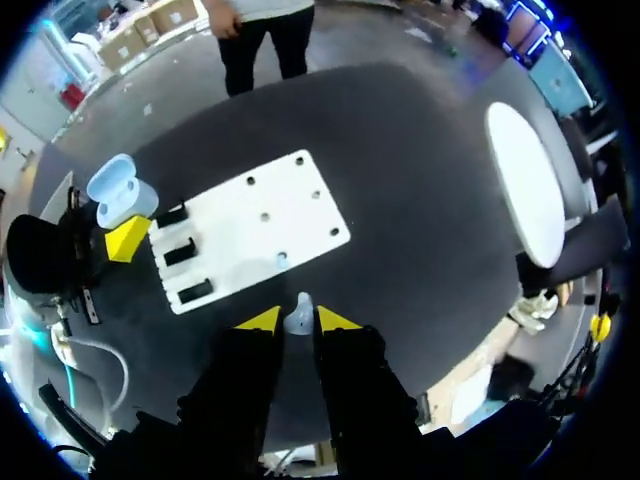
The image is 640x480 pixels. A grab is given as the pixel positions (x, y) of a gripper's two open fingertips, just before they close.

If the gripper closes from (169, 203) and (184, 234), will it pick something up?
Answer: Yes

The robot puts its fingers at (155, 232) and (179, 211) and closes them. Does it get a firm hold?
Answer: No

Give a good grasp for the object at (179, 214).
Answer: [[173, 207], [179, 229]]

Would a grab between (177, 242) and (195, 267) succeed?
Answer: Yes

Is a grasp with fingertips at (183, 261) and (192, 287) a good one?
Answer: No

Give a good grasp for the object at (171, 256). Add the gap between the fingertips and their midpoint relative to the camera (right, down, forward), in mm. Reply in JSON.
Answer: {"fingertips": [[182, 241], [191, 267]], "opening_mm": 41, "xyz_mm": [-181, 31, 280]}

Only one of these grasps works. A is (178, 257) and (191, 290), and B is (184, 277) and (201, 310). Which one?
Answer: B

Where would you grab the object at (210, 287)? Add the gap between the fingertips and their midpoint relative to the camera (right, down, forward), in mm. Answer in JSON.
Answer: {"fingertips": [[193, 278], [204, 304]], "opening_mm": 42, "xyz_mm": [-158, 84, 271]}

